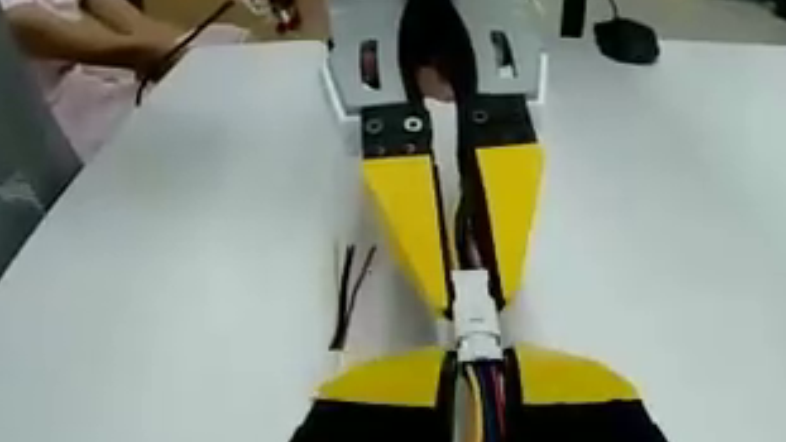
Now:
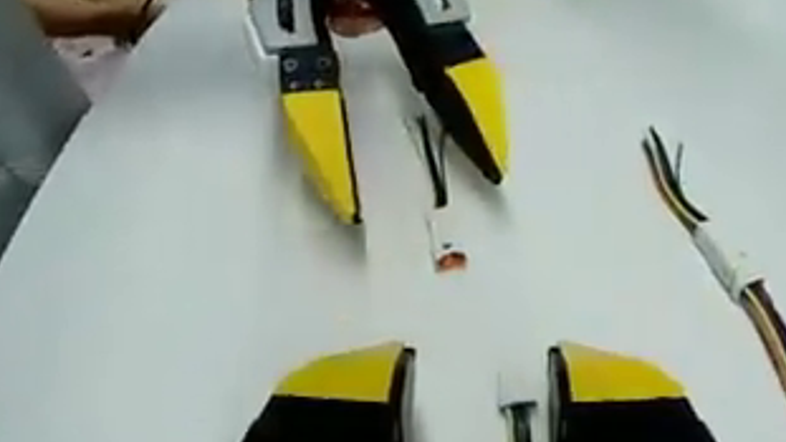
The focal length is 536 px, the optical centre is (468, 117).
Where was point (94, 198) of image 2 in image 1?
[66, 266]
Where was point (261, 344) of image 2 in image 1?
[165, 430]
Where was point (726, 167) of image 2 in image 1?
[629, 336]
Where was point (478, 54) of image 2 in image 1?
moved
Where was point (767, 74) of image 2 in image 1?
[721, 221]
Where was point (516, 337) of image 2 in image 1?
out of view
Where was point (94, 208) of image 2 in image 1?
[64, 276]
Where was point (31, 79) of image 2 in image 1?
[28, 140]
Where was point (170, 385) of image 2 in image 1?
out of view
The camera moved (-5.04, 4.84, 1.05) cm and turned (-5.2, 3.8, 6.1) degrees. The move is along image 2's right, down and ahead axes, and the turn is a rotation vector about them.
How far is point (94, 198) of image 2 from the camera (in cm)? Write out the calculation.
Match in image 1: (66, 266)
Lens distortion: too large to triangulate
Estimated depth ≈ 21.2 cm
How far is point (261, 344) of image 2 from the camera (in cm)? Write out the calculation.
Match in image 1: (165, 430)
Lens distortion: too large to triangulate
Estimated depth ≈ 15.1 cm
